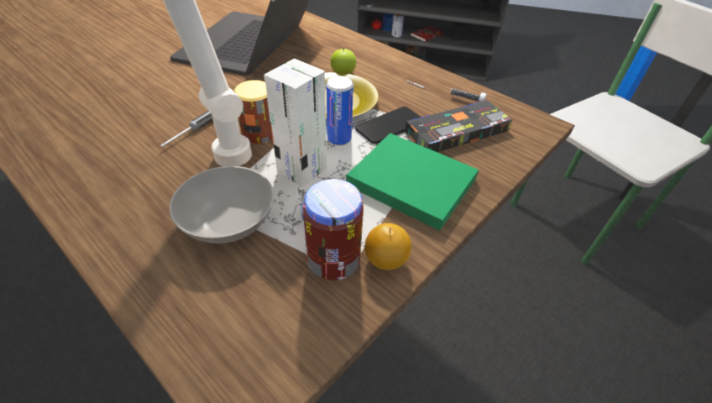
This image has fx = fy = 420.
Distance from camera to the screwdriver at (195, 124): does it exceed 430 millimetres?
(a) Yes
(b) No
a
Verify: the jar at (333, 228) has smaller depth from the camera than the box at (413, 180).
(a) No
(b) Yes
b
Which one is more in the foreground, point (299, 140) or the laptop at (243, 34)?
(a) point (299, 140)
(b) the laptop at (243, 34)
a
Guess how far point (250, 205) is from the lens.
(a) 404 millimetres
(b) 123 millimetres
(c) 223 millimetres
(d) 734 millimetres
d
